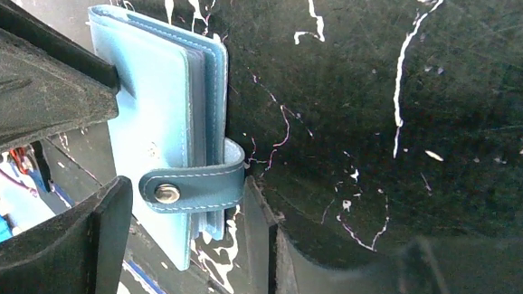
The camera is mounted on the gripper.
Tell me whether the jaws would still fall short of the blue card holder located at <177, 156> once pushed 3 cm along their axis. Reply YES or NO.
NO
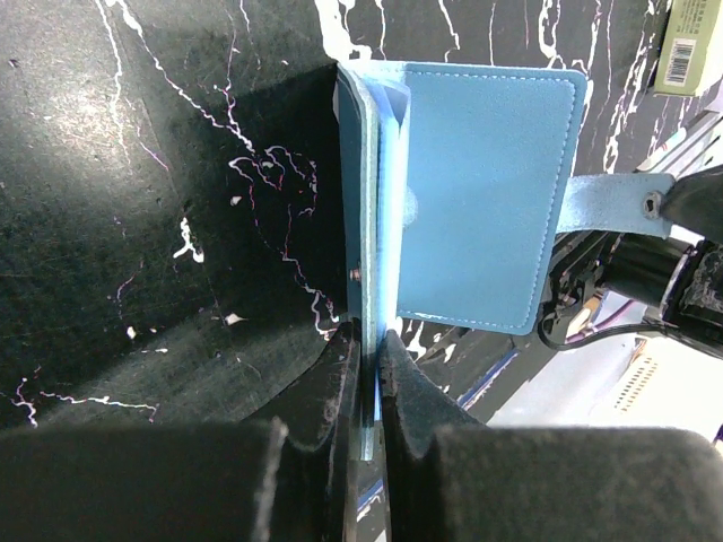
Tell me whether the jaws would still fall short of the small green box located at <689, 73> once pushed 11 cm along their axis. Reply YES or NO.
YES
